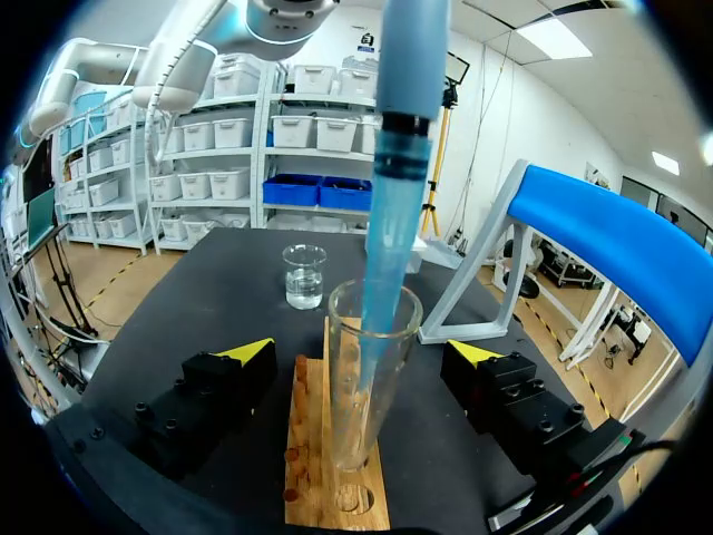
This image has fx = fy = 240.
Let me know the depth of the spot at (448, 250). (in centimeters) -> The depth is 56.1 cm.
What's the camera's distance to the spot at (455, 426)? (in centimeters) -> Estimated at 19.5 cm.
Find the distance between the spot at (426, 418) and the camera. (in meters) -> 0.206 m.
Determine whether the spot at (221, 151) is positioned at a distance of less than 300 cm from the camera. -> yes
